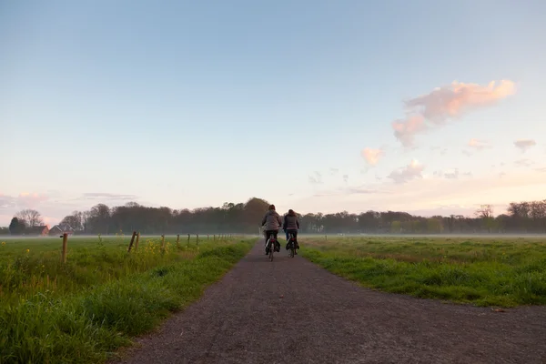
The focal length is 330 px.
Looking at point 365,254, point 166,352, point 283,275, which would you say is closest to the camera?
point 166,352

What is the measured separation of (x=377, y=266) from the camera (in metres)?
11.4

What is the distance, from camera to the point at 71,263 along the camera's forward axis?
11.5 m

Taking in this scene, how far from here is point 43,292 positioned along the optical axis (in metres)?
7.53

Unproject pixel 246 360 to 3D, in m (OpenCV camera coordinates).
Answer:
(-0.30, 1.99, 3.65)

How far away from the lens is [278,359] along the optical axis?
12.0 ft

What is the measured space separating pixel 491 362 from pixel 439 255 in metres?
19.8

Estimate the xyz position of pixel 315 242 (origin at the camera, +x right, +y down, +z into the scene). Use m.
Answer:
(5.96, 8.52, 46.22)

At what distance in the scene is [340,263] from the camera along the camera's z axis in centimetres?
1363

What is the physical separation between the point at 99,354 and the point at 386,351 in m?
3.28

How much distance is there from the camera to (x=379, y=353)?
3.80 metres

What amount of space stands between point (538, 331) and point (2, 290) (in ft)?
35.5

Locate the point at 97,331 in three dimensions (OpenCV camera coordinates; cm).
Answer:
(-220, 188, 411)

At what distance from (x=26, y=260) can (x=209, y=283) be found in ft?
19.5

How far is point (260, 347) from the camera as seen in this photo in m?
4.11

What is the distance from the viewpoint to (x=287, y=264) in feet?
49.9

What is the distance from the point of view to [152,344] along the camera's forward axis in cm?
432

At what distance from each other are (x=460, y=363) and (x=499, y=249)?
26372 millimetres

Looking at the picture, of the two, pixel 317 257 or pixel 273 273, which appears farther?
pixel 317 257

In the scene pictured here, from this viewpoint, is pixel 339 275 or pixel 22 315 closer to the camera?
pixel 22 315

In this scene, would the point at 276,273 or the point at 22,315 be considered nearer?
the point at 22,315

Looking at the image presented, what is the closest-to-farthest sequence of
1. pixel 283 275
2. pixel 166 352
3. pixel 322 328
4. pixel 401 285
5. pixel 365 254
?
pixel 166 352
pixel 322 328
pixel 401 285
pixel 283 275
pixel 365 254

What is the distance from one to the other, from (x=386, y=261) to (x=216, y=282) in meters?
6.78
